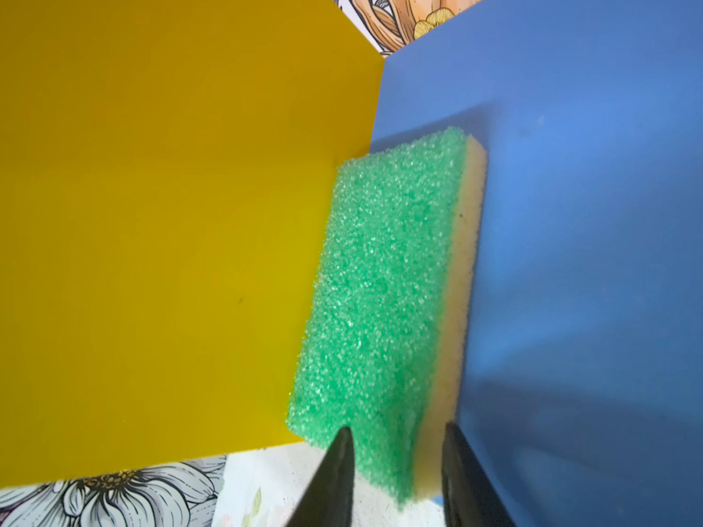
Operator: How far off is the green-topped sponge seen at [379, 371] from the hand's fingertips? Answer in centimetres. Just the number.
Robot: 2.1
